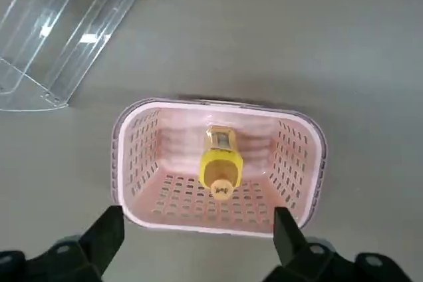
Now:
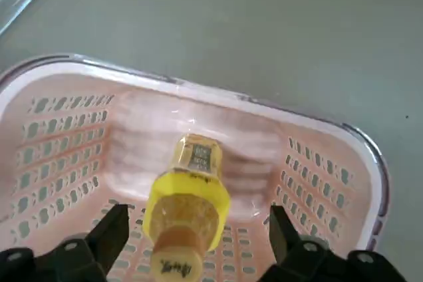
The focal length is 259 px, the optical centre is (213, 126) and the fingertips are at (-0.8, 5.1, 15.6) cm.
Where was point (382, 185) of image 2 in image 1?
[321, 142]
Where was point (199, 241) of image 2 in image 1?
[230, 178]
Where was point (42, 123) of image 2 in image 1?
[134, 133]
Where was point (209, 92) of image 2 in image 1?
[223, 107]
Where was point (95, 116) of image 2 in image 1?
[152, 123]
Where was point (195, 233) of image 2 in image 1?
[227, 175]
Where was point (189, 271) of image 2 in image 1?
[227, 190]
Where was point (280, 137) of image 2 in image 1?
[273, 120]
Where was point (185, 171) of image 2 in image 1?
[217, 148]
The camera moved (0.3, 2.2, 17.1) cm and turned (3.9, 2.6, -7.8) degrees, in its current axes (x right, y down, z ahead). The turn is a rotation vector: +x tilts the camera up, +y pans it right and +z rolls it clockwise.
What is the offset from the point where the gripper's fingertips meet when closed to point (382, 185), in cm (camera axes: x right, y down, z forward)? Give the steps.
In image 1: (321, 142)
Lens distortion: small
With the camera's turn undone = (321, 142) rotated by (-3.9, -2.6, 7.8) degrees = (304, 173)
Shift in x = 304 - 382 = -78 px
Pixels from centre = 304 - 213 = 91 px
Depth = (focal length * move right - pixels from centre * move ahead) / shift = (259 * 0.3 - 91 * 17.1) / (-78) = (77.7 - 1556.1) / (-78) = -1478.4 / (-78) = 19.0 cm
Right of the camera = (x - centre x) * depth / focal length = (382 - 213) * 19.0 / 259 = 12.4 cm
Down from the camera = (y - centre y) * depth / focal length = (185 - 126) * 19.0 / 259 = 4.3 cm
From the fingertips = (right, down, depth) - fingertips = (12.4, 4.3, 19.0) - (-0.8, 5.1, 15.6) = (13.2, -0.8, 3.4) cm
Between the fingers? no
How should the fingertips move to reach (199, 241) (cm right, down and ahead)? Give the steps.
In image 1: (230, 178)
Lens distortion: small
With the camera's turn undone = (230, 178) rotated by (-3.9, -2.6, 7.8) degrees = (210, 198)
Shift in y = 198 - 241 = -43 px
Pixels from centre = 198 - 126 = 72 px
Depth = (focal length * move down - pixels from centre * move ahead) / shift = (259 * 2.2 - 72 * 17.1) / (-43) = (569.8 - 1231.2) / (-43) = -661.4 / (-43) = 15.4 cm
Right of the camera = (x - centre x) * depth / focal length = (199 - 213) * 15.4 / 259 = -0.8 cm
Down from the camera = (y - centre y) * depth / focal length = (241 - 126) * 15.4 / 259 = 6.8 cm
From the fingertips = (right, down, depth) - fingertips = (-0.8, 6.8, 15.4) - (-0.8, 5.1, 15.6) = (0.0, 1.7, -0.2) cm
Between the fingers? maybe
